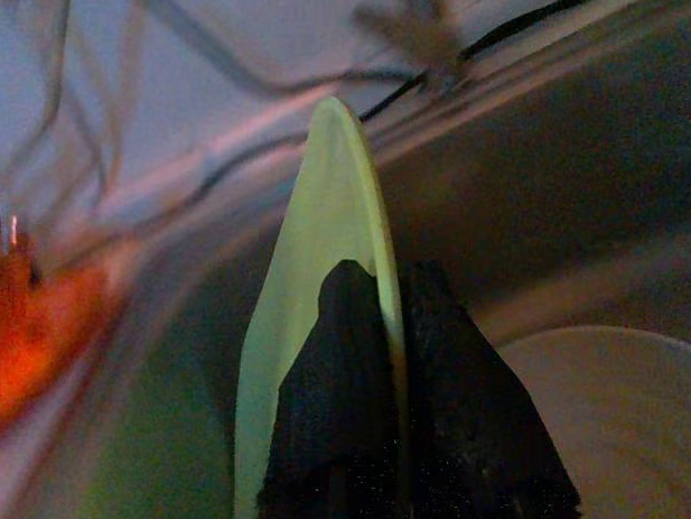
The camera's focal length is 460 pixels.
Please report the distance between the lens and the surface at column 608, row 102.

~29 centimetres.

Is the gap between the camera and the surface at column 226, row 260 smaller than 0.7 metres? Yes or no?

Yes.

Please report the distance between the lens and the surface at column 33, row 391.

~26 centimetres.

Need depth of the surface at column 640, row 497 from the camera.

~26 centimetres.

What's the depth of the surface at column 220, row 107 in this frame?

~36 centimetres.

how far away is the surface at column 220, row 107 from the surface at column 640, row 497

~39 centimetres.

